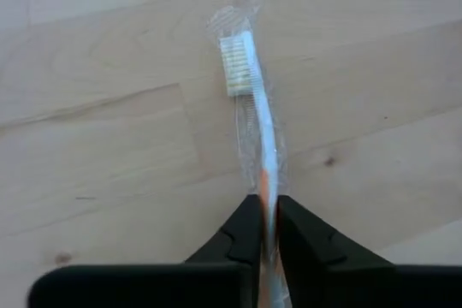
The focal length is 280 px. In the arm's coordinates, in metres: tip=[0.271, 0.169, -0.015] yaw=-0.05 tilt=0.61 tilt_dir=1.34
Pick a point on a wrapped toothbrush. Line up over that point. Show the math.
Wrapped toothbrush: at (252, 111)
Where the gripper would land: (267, 204)
Offset right in the picture ~ -0.008 m
Offset up in the picture ~ 0.034 m
Picture right, in the arm's axes = (cos(yaw), sin(yaw)) = (cos(-0.05), sin(-0.05)) = (0.999, -0.050)
Picture up, in the arm's axes = (-sin(yaw), cos(yaw)) = (0.050, 0.999)
Move = offset right * picture right + offset up * picture up = -0.008 * (0.999, -0.050) + 0.034 * (0.050, 0.999) = (-0.006, 0.034) m
Target = tip + move = (0.271, 0.169) + (-0.006, 0.034) = (0.265, 0.203) m
Distance to move = sqrt((-0.006)**2 + 0.034**2) = 0.035 m
Lined up to begin with (within 0.02 m)? 0.035 >= 0.02, so no
